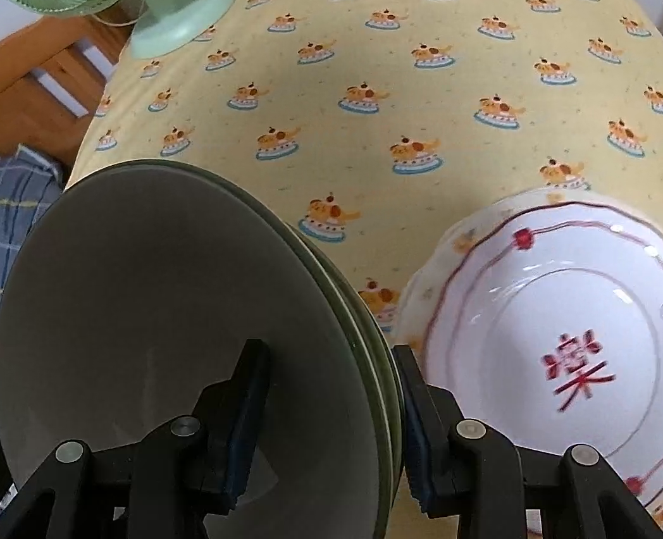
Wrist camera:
### Find the real distance, not the image one, between the yellow tablecloth at (424, 88) and the spot at pixel (106, 99). No need to be exact.
Roughly 39 centimetres.

### how far the spot at pixel (49, 160) from the spot at pixel (7, 389)
No need to be exact.
Roughly 100 centimetres.

### I want to know how far the spot at pixel (106, 99) is from the camera. No need to be exact.
Roughly 41 centimetres.

### Distance of the yellow tablecloth at (424, 88) from the lens? No need to be exact.
Roughly 29 centimetres.

### Give the depth of the spot at pixel (565, 484) relative to the camera. No need to be exact.
Roughly 6 centimetres.

